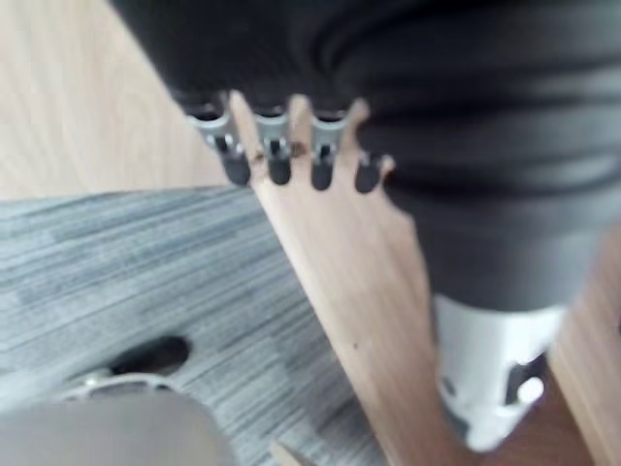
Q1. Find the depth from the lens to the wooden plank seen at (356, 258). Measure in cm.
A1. 66.6 centimetres

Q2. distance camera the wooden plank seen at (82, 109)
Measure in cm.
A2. 28.4 centimetres

